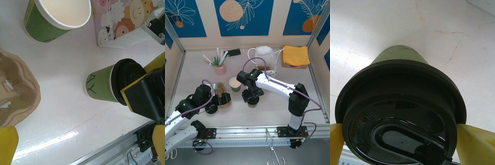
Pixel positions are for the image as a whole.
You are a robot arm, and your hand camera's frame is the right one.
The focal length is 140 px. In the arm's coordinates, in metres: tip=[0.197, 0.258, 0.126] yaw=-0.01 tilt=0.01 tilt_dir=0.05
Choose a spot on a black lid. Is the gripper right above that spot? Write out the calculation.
Black lid: pixel (398, 103)
Where the gripper would land: (399, 130)
Offset right in the image ≈ -0.001 m
Offset up in the image ≈ 0.032 m
Image right, in the arm's axes = (cos(yaw), sin(yaw)) = (cos(-0.01), sin(-0.01)) = (1.000, -0.010)
Image up, in the arm's axes = (-sin(yaw), cos(yaw)) = (0.010, 1.000)
Move = offset right × image right + offset up × image up = -0.001 × (1.000, -0.010) + 0.032 × (0.010, 1.000) = (-0.001, 0.032) m
New position = tip + move = (0.197, 0.258) + (-0.001, 0.032) = (0.196, 0.290) m
Distance to move = √((-0.001)² + 0.032²) = 0.032 m
Lined up (within 0.02 m)? 0.032 ≥ 0.02, so no
